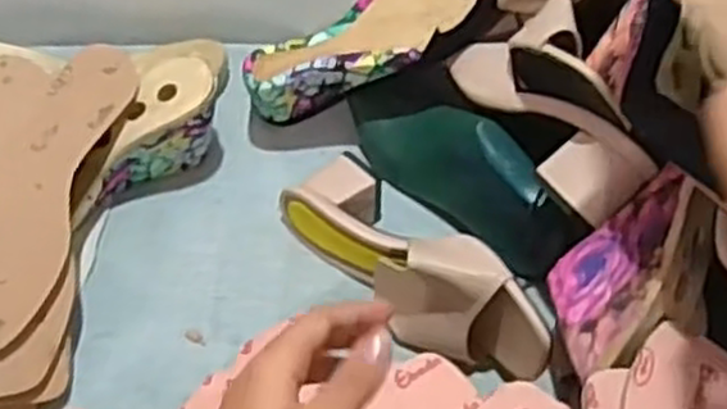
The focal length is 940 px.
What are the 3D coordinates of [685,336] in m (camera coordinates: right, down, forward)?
(0.195, 0.080, 0.567)

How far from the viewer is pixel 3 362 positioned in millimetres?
627

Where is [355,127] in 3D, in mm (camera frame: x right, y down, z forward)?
(-6, -65, 785)

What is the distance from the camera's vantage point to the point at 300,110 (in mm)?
766

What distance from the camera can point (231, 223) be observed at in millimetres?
756

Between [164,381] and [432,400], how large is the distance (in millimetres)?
226

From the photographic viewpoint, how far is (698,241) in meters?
0.581

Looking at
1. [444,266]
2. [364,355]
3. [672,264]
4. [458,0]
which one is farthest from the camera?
[458,0]

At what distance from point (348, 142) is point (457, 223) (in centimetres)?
11.8

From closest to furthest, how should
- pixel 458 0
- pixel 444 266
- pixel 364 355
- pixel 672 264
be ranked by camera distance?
pixel 364 355 → pixel 672 264 → pixel 444 266 → pixel 458 0

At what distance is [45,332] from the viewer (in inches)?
25.40

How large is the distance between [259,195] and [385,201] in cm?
10.3

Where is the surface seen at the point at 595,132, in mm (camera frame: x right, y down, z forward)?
(154, -48, 618)

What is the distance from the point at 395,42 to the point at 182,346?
0.278 meters

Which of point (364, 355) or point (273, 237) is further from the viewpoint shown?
point (273, 237)

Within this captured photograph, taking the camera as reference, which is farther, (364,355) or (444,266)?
(444,266)

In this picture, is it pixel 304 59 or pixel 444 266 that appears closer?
pixel 444 266

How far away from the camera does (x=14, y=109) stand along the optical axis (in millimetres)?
674

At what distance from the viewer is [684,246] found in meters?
0.563

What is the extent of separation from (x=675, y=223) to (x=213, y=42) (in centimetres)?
44.5

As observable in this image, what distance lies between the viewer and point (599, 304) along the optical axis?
0.581 m

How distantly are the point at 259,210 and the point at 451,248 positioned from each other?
19.4cm

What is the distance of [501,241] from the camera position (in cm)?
73.0
